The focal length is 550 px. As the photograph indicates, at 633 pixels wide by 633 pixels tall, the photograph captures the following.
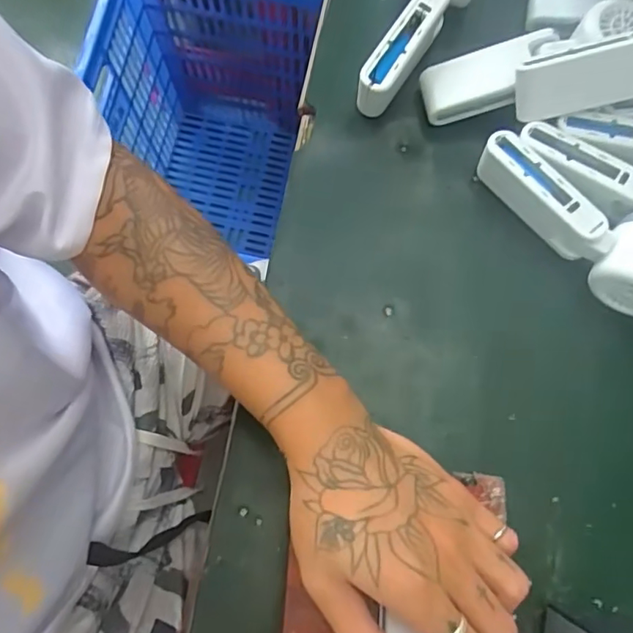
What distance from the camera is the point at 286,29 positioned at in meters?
0.945

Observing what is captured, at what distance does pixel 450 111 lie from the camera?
0.418 metres

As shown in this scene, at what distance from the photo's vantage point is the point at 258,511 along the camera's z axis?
0.366 metres

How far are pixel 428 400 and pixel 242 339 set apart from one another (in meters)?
0.147

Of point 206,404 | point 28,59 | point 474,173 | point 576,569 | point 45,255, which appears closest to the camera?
point 28,59

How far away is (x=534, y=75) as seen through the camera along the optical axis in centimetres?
37.9

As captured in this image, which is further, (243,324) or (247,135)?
(247,135)

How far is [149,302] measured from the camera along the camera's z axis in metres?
0.327

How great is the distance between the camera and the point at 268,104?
114.7cm

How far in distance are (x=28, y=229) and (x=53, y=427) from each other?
0.468ft

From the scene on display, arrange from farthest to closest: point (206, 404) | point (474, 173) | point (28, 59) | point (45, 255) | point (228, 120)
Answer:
point (228, 120) → point (206, 404) → point (474, 173) → point (45, 255) → point (28, 59)

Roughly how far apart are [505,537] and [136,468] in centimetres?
33.2

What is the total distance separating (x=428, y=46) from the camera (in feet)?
1.370

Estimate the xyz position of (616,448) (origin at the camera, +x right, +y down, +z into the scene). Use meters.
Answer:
(0.209, 0.093, 0.378)

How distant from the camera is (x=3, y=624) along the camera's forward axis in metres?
0.336

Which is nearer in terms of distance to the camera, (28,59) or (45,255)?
(28,59)

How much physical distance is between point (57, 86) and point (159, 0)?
74.8 cm

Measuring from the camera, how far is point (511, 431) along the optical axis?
379 millimetres

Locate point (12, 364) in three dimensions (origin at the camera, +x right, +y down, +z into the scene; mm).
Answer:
(-171, 27, 308)

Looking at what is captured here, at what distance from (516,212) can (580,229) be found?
49mm

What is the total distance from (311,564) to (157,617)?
0.299m

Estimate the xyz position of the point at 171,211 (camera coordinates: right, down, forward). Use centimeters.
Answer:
(-8.7, -6.2, 33.1)

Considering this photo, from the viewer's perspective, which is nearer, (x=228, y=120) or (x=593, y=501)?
(x=593, y=501)
